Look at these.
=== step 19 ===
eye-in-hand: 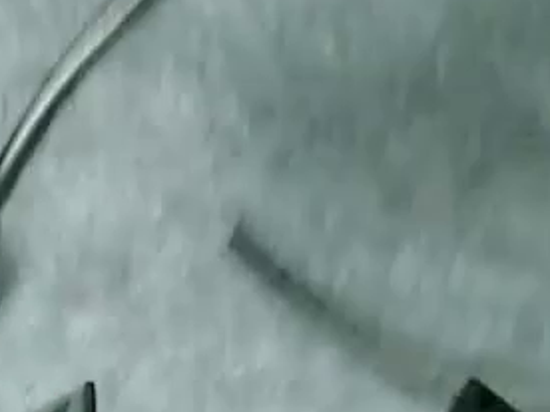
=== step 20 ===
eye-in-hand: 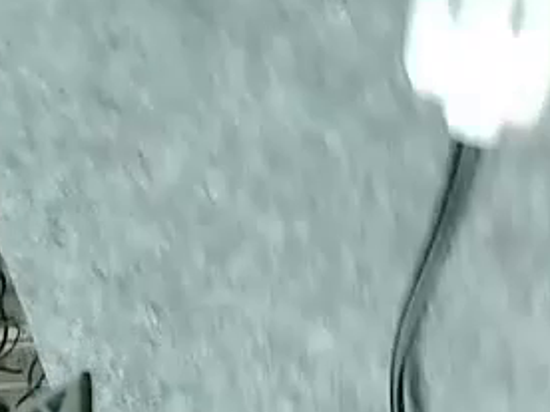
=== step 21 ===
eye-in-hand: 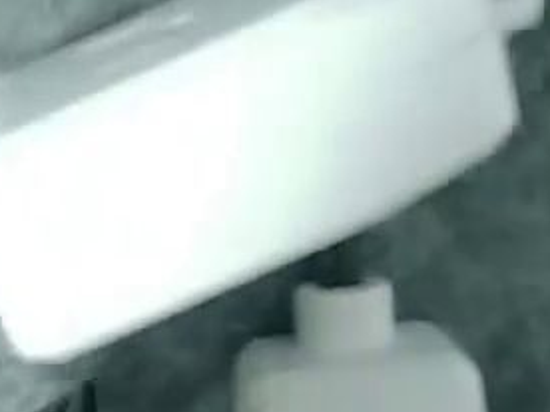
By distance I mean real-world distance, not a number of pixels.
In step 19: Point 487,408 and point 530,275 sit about 7.7 centimeters from each other.
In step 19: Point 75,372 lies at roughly 19.1 centimeters from the camera.
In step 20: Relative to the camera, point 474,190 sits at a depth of 25.2 centimeters.
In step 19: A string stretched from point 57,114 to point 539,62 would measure 9.2 centimeters.
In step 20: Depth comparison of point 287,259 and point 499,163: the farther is point 287,259.
